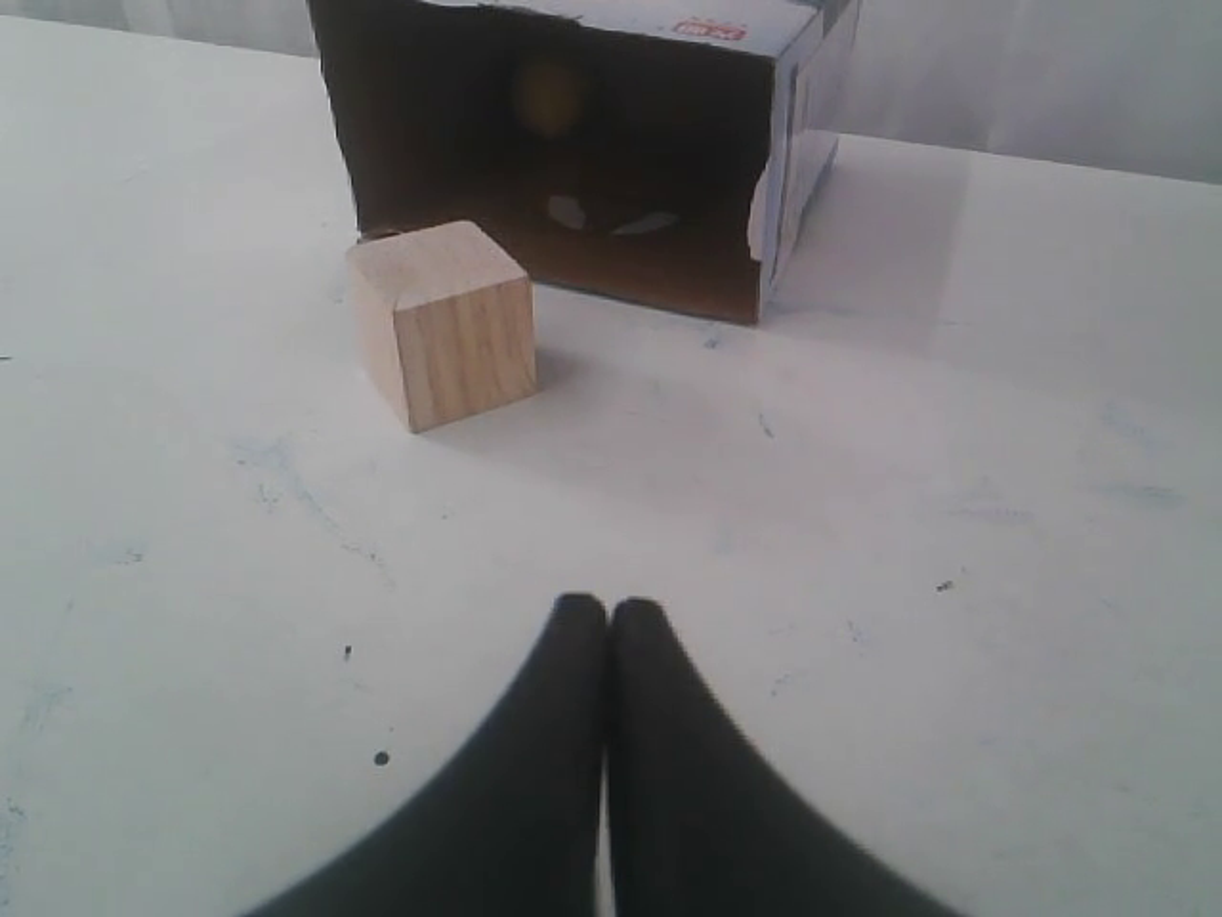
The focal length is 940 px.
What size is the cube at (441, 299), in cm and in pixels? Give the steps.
Physical span ≈ 8.4 cm
Endpoints: (426, 229), (467, 416)
Apparent span = √((467 − 426)² + (416 − 229)²) = 191 px
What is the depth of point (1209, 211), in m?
0.583
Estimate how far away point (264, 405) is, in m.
0.413
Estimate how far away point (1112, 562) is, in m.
0.346
